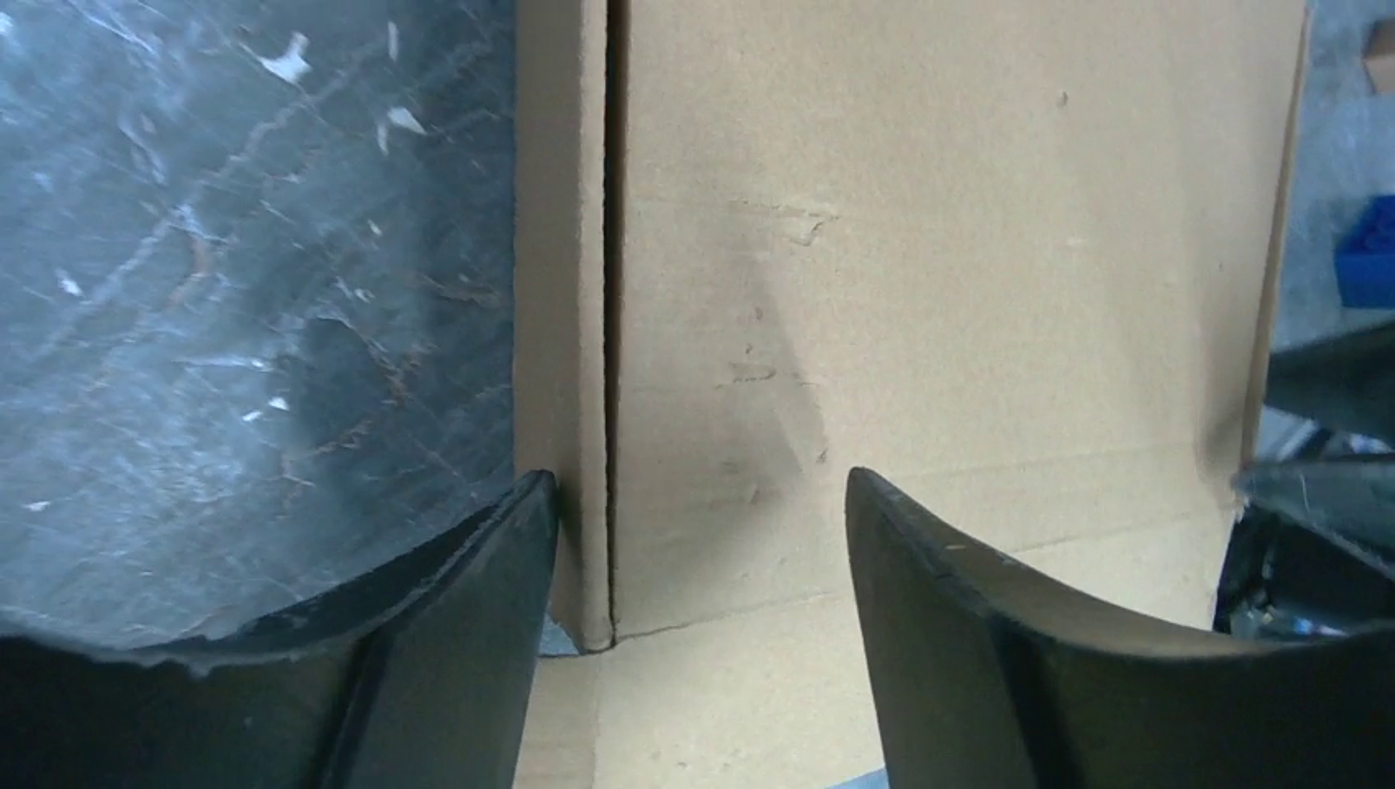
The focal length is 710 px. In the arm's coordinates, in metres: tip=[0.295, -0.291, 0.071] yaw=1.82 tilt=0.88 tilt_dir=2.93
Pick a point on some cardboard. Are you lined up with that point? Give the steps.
Cardboard: pixel (926, 253)
Spot straight below the gripper: (699, 485)
Offset right in the picture ≈ 0.061 m
Offset up in the picture ≈ 0.049 m
Picture right, in the arm's axes = (cos(yaw), sin(yaw)) = (cos(1.82), sin(1.82)) = (-0.247, 0.969)
Picture up, in the arm's axes = (-sin(yaw), cos(yaw)) = (-0.969, -0.247)
Move = offset right × picture right + offset up × picture up = 0.061 × (-0.247, 0.969) + 0.049 × (-0.969, -0.247) = (-0.063, 0.047) m
Goal = tip + move = (0.295, -0.291) + (-0.063, 0.047) = (0.232, -0.244) m
Distance to move = √((-0.063)² + 0.047²) = 0.079 m
Lined up (within 0.02 m)? 0.079 ≥ 0.02, so no
